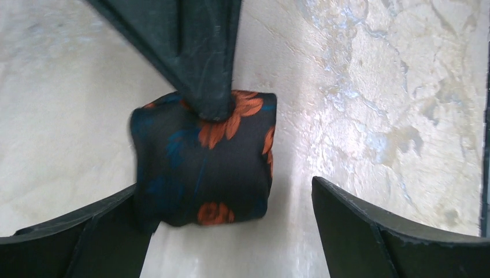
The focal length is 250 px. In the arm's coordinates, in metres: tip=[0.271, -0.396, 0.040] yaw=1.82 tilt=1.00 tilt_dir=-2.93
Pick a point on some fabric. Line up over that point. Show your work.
Fabric: at (204, 170)
Spot straight below the gripper: (236, 181)
Gap right in the picture ≈ -0.014 m
Gap up in the picture ≈ 0.006 m
Picture right, in the arm's axes = (cos(yaw), sin(yaw)) = (cos(1.82), sin(1.82)) = (-0.247, 0.969)
Picture up, in the arm's axes = (-sin(yaw), cos(yaw)) = (-0.969, -0.247)
Move = gap right × picture right + gap up × picture up = -0.014 × (-0.247, 0.969) + 0.006 × (-0.969, -0.247) = (-0.002, -0.015) m
Target = tip + move = (0.271, -0.396) + (-0.002, -0.015) = (0.269, -0.411) m
Distance to move = √((-0.002)² + (-0.015)²) = 0.015 m
Already lined up (within 0.02 m)? 0.015 < 0.02, so yes
